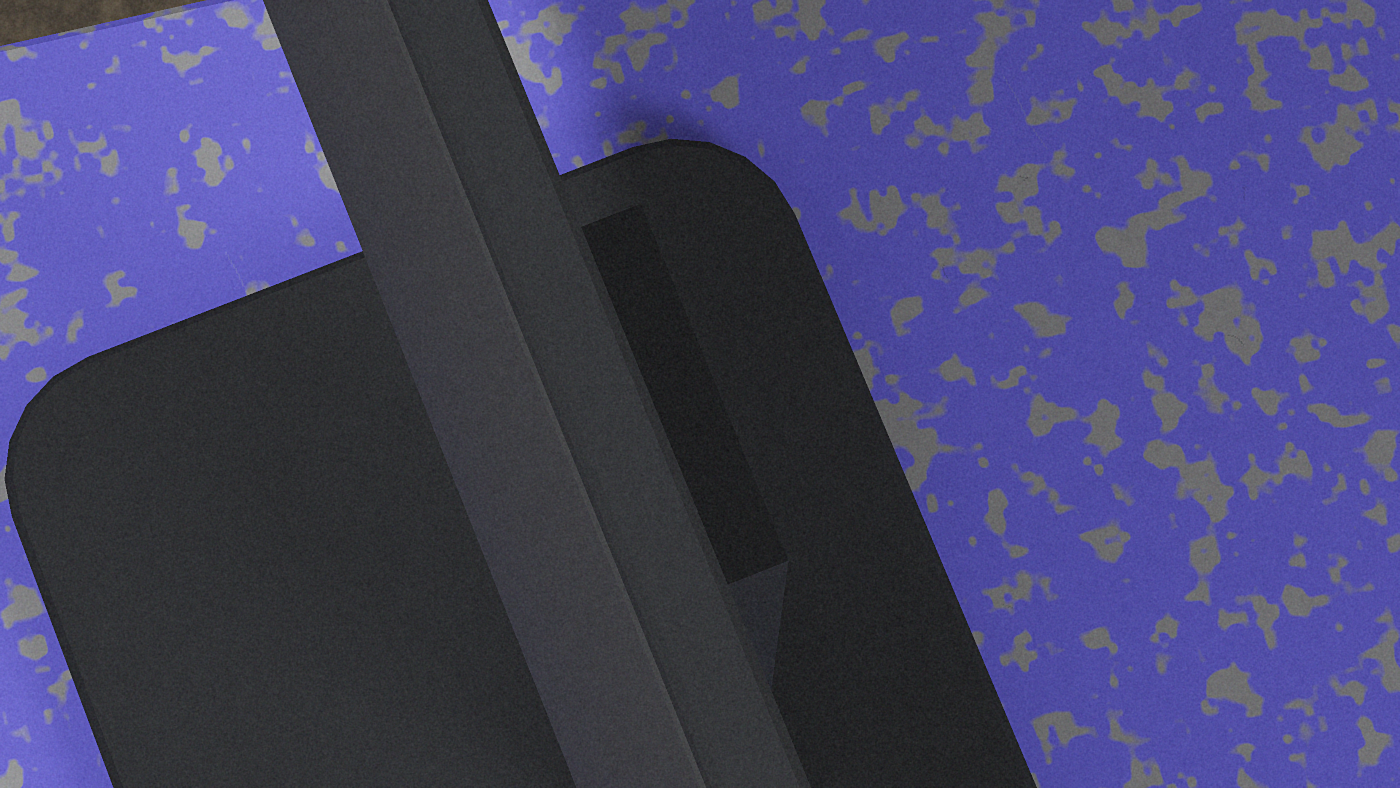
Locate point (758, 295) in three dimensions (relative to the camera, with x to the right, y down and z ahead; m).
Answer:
(0.012, -0.020, 0.896)

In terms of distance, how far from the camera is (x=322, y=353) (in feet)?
2.93

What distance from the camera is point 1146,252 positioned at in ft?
2.98

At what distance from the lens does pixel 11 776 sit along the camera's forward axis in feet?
2.90

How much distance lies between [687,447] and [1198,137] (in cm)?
32.5

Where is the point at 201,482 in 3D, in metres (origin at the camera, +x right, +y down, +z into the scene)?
(-0.100, 0.018, 0.886)

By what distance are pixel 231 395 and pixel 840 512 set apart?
125mm

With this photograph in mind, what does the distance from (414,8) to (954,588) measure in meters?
0.51

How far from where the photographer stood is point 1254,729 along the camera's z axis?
0.89 metres

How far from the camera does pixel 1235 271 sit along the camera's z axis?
908 millimetres

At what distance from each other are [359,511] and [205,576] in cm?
3.3

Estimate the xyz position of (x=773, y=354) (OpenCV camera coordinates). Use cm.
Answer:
(1.5, -0.8, 89.3)

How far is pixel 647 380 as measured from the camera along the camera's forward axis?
614 millimetres

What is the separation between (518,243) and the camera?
15.49 inches

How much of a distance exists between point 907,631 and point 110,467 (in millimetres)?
163

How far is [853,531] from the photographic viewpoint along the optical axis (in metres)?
0.89

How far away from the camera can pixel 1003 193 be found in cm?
91.1

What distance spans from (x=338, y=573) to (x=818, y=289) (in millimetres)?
113
